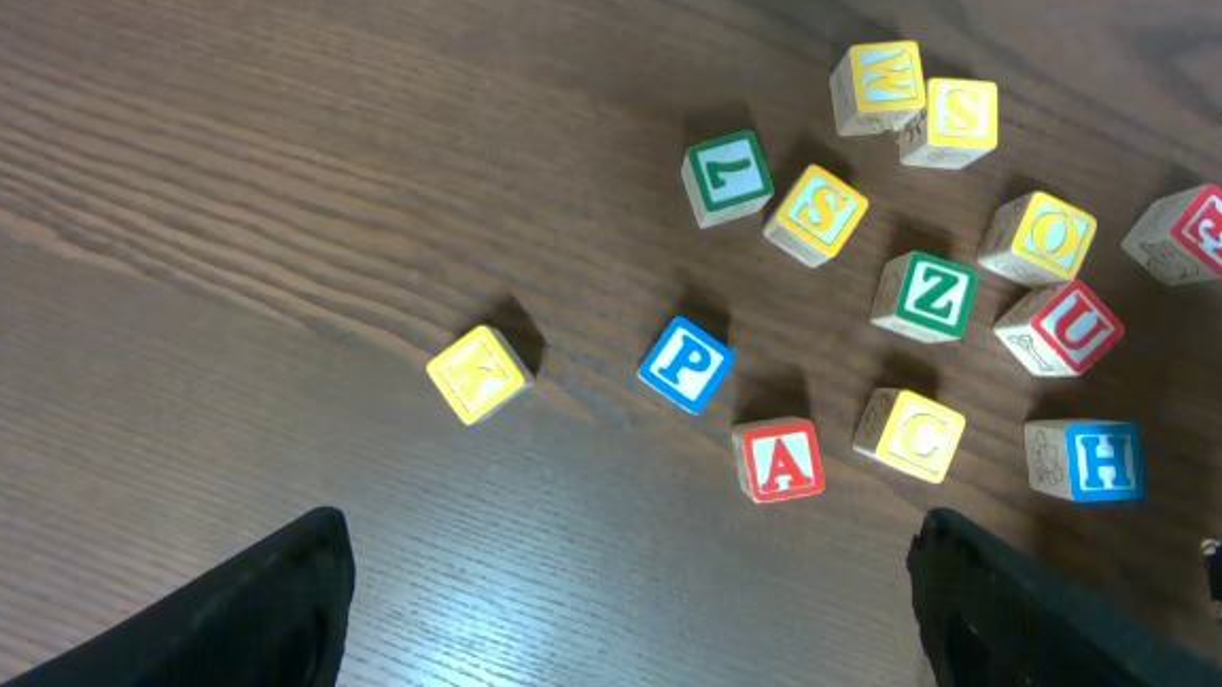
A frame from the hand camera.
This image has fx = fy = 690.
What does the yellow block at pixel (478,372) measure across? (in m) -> Approximately 0.032 metres
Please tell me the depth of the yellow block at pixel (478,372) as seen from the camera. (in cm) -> Approximately 27.9 centimetres
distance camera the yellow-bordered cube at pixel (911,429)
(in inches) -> Approximately 10.9 inches
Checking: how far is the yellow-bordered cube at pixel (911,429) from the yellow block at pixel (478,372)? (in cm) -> Approximately 17.6 centimetres
